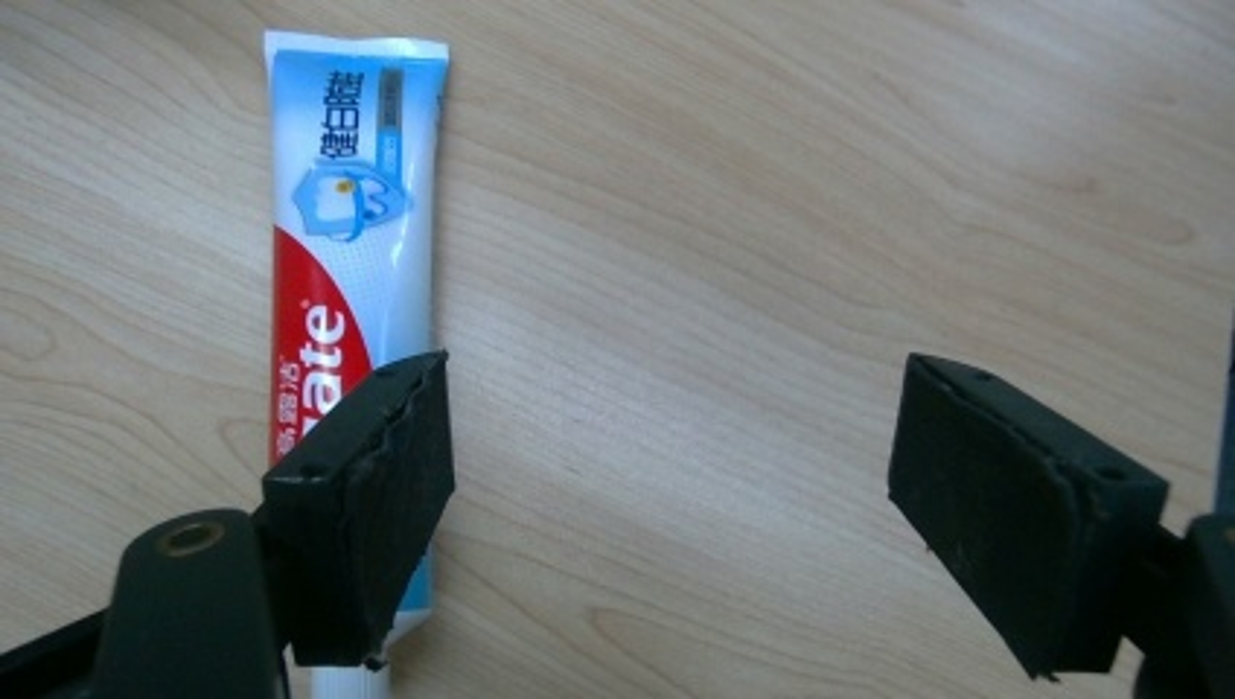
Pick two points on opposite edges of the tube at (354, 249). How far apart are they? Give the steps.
True size ≈ 4.1 cm
Edge pixels: (275, 249), (429, 249)
Size in the image = 429 - 275 = 154 px
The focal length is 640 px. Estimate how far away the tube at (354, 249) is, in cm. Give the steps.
Distance = focal length × true size / size in the image = 640 × 4.1 / 154 = 17.0 cm
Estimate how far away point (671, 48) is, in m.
0.241
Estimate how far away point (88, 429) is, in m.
0.175
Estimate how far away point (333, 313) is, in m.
0.163
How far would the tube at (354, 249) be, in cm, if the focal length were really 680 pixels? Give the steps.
Distance = focal length × true size / size in the image = 680 × 4.1 / 154 = 18.1 cm
